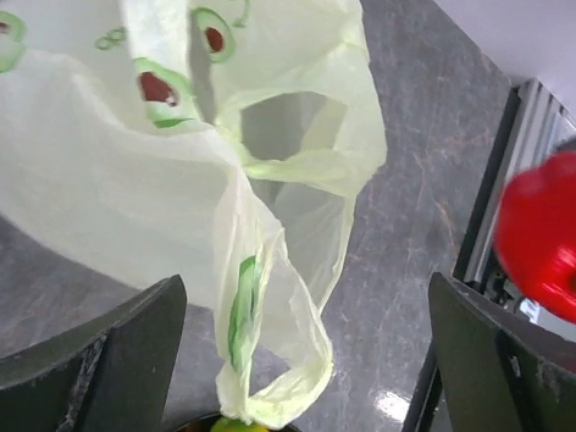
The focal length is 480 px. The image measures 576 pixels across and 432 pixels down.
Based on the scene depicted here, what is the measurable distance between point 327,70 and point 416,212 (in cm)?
30.1

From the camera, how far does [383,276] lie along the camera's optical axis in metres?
0.540

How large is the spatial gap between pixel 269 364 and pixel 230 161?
0.303 metres

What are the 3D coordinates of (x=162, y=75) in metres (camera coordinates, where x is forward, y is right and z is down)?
(0.235, -0.060, -0.068)

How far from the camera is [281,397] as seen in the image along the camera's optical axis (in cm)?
23.4

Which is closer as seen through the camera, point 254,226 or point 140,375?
point 140,375

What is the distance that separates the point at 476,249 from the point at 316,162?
36.7 cm

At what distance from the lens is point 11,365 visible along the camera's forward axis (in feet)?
0.271

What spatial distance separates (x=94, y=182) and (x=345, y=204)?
196 millimetres

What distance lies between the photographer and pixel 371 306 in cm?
52.4

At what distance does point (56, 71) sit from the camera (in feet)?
0.875

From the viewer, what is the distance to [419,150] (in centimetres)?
60.7

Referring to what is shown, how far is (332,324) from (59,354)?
0.427m

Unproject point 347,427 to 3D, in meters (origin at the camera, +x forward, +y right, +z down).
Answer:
(0.480, 0.060, 0.216)

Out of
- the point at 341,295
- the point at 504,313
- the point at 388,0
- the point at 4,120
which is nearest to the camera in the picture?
the point at 504,313

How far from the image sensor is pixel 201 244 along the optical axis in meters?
0.270

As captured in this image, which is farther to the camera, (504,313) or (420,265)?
(420,265)

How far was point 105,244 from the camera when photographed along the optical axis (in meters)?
0.313

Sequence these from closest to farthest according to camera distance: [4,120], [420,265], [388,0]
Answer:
[4,120]
[420,265]
[388,0]

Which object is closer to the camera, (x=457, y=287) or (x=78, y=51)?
(x=457, y=287)

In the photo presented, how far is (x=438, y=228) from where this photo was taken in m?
0.596

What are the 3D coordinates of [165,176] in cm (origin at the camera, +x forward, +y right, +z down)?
(22.7, -5.7, -1.8)

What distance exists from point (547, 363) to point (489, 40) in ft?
2.493
